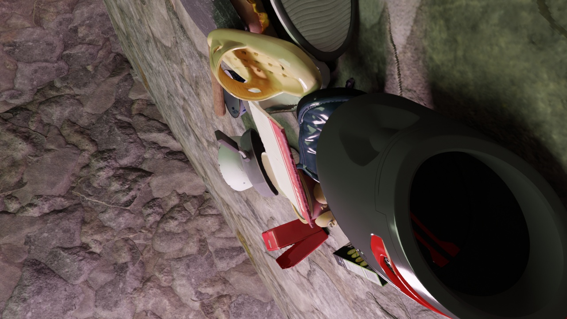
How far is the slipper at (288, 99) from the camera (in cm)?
68.4
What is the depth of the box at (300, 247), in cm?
102.7
